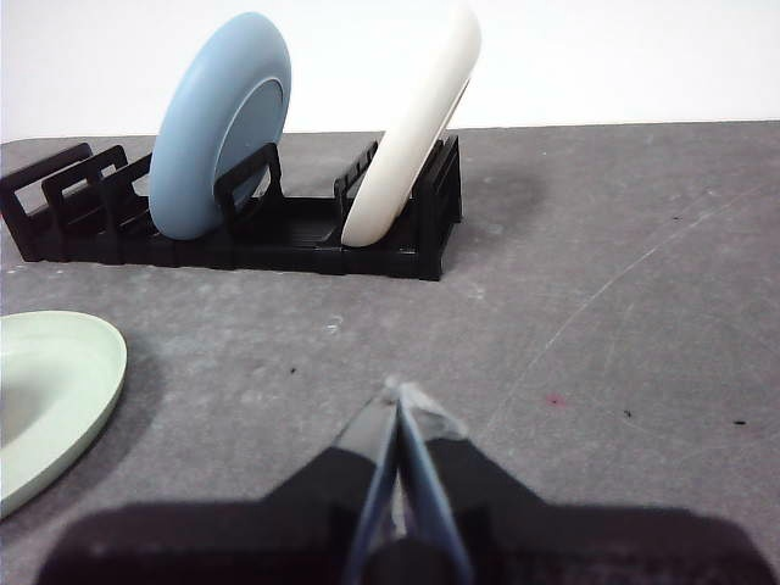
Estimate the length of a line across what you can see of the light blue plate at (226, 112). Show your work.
True span ~ 17.6 cm
Opposite edges: (156, 224), (279, 33)
Span in the image = sqrt((279 - 156)**2 + (224 - 33)**2) = 227 px
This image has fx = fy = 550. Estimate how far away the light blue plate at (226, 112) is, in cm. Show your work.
Distance from the camera = focal length * true span / span in the image = 550 * 17.6 / 227 = 42.6 cm
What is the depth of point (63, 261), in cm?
50.8
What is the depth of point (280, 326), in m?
0.389
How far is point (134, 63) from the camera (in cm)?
82.4
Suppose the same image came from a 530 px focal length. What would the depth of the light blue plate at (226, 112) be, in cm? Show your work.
Distance from the camera = focal length * true span / span in the image = 530 * 17.6 / 227 = 41.1 cm
